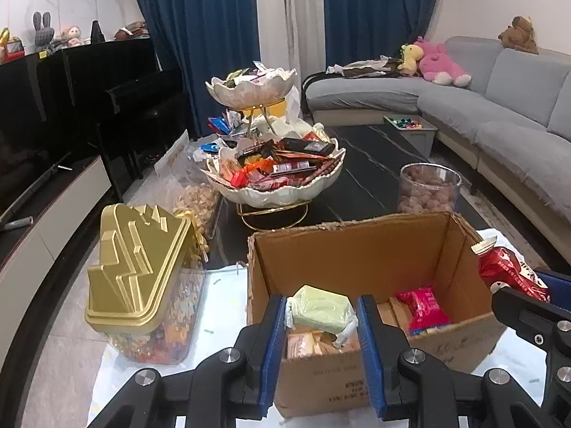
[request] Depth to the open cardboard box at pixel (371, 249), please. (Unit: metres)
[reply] 0.325
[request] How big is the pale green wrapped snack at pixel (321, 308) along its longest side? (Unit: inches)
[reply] 1.1
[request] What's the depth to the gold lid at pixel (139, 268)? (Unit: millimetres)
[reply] 294
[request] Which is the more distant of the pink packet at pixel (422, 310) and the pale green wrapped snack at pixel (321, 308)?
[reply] pink packet
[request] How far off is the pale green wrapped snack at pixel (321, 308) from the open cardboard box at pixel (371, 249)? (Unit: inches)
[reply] 8.5
